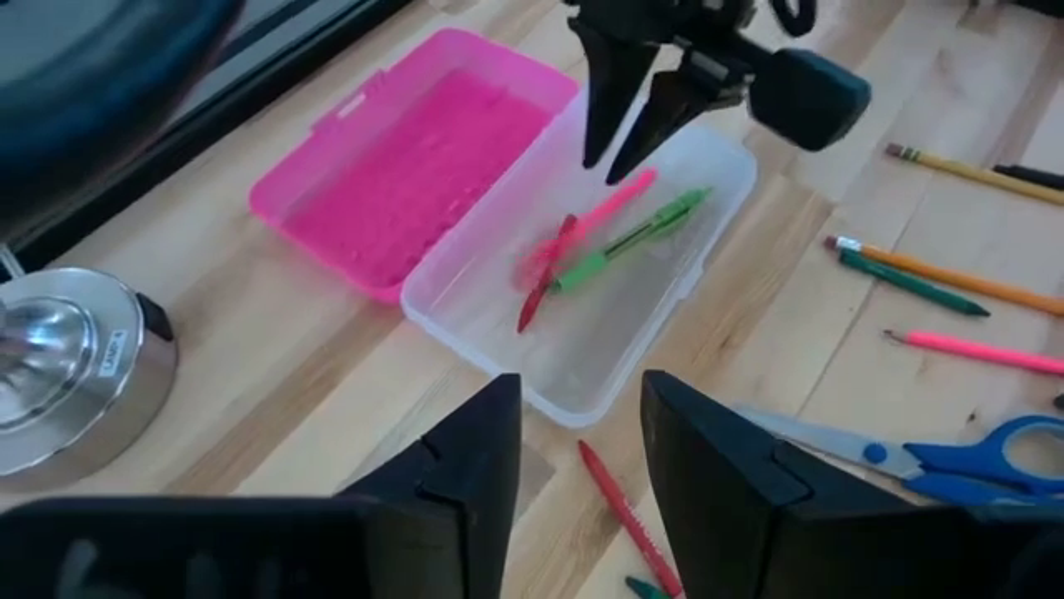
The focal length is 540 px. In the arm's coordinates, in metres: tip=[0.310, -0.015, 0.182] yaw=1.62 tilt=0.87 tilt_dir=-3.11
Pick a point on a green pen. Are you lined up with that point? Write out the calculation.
Green pen: at (640, 232)
Where the gripper would land if it went straight down: (549, 530)
Error right in the image ≈ 0.061 m
Error up in the image ≈ 0.179 m
Image right, in the arm's axes = (cos(yaw), sin(yaw)) = (cos(1.62), sin(1.62)) = (-0.049, 0.999)
Image up, in the arm's axes = (-sin(yaw), cos(yaw)) = (-0.999, -0.049)
Move = error right × image right + error up × image up = 0.061 × (-0.049, 0.999) + 0.179 × (-0.999, -0.049) = (-0.182, 0.052) m
New position = tip + move = (0.310, -0.015) + (-0.182, 0.052) = (0.128, 0.037) m
Distance to move = √((-0.182)² + 0.052²) = 0.189 m
Lined up (within 0.02 m)? 0.189 ≥ 0.02, so no
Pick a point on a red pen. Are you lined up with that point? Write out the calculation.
Red pen: at (619, 499)
Where the gripper would land if it went straight down: (549, 530)
Error right in the image ≈ 0.036 m
Error up in the image ≈ 0.014 m
Image right, in the arm's axes = (cos(yaw), sin(yaw)) = (cos(1.62), sin(1.62)) = (-0.049, 0.999)
Image up, in the arm's axes = (-sin(yaw), cos(yaw)) = (-0.999, -0.049)
Move = error right × image right + error up × image up = 0.036 × (-0.049, 0.999) + 0.014 × (-0.999, -0.049) = (-0.016, 0.035) m
New position = tip + move = (0.310, -0.015) + (-0.016, 0.035) = (0.294, 0.020) m
Distance to move = √((-0.016)² + 0.035²) = 0.038 m
Lined up (within 0.02 m)? 0.038 ≥ 0.02, so no
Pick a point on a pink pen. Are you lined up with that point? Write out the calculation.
Pink pen: at (602, 210)
Where the gripper would land if it went straight down: (549, 530)
Error right in the image ≈ 0.037 m
Error up in the image ≈ 0.198 m
Image right, in the arm's axes = (cos(yaw), sin(yaw)) = (cos(1.62), sin(1.62)) = (-0.049, 0.999)
Image up, in the arm's axes = (-sin(yaw), cos(yaw)) = (-0.999, -0.049)
Move = error right × image right + error up × image up = 0.037 × (-0.049, 0.999) + 0.198 × (-0.999, -0.049) = (-0.200, 0.027) m
New position = tip + move = (0.310, -0.015) + (-0.200, 0.027) = (0.110, 0.012) m
Distance to move = √((-0.200)² + 0.027²) = 0.202 m
Lined up (within 0.02 m)? 0.202 ≥ 0.02, so no
